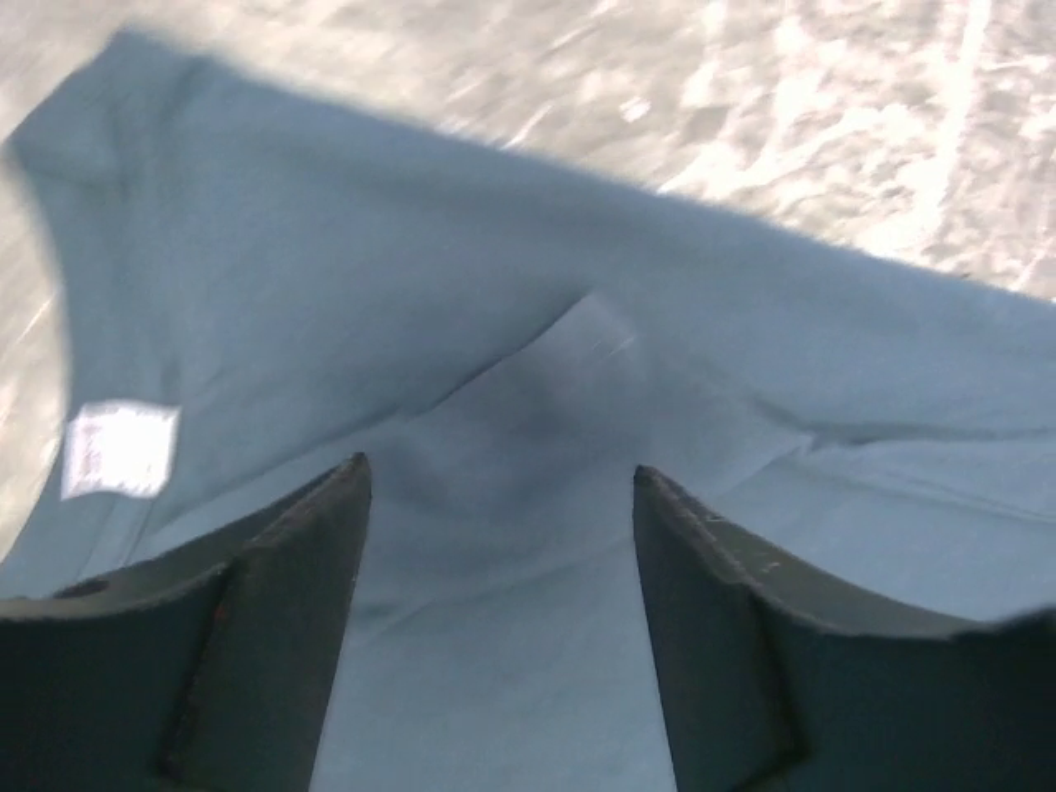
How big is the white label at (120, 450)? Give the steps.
Physical size ≈ 3.1 cm
Endpoints: (120, 400), (120, 492)
Size in the image = 492 - 400 = 92 px
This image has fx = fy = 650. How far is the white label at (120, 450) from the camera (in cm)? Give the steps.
Depth = focal length × physical size / size in the image = 650 × 3.1 / 92 = 21.9 cm
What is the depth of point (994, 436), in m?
0.311
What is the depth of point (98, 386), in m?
0.207
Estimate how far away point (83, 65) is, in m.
0.191
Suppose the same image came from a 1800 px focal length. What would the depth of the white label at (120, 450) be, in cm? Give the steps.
Depth = focal length × physical size / size in the image = 1800 × 3.1 / 92 = 60.7 cm
